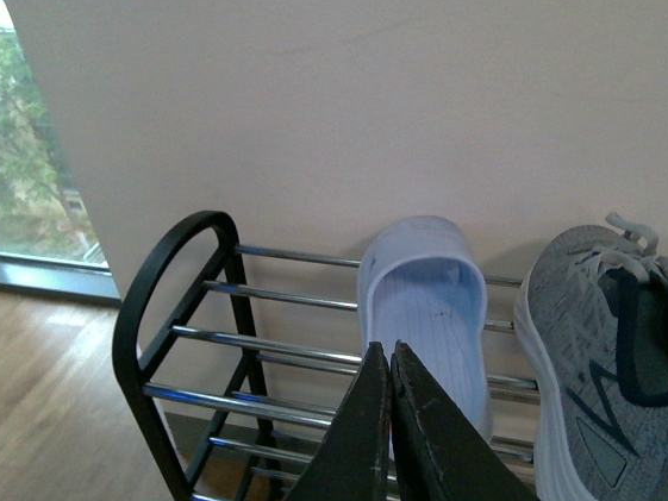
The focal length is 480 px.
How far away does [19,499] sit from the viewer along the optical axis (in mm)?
856

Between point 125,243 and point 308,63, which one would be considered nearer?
point 308,63

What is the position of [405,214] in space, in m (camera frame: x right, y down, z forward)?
(0.069, -0.034, 0.453)

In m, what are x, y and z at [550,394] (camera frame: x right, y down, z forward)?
(0.132, 0.088, 0.283)

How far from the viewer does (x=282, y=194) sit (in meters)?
0.469

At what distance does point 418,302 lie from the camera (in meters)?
0.393

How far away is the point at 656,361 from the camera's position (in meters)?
0.247

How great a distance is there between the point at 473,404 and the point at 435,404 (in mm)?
246

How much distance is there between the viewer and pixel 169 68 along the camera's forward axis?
1.389ft

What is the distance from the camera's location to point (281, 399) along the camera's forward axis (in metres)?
0.657

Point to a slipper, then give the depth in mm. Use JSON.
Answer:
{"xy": [428, 304], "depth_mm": 390}

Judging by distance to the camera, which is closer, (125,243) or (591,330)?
(591,330)

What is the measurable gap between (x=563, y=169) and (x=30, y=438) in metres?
1.074

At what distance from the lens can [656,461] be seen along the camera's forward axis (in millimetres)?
195

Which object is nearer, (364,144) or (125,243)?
(364,144)

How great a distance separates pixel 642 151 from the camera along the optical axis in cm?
38.0

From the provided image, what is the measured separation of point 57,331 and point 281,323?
2.964ft

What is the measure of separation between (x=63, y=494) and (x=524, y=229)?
904mm
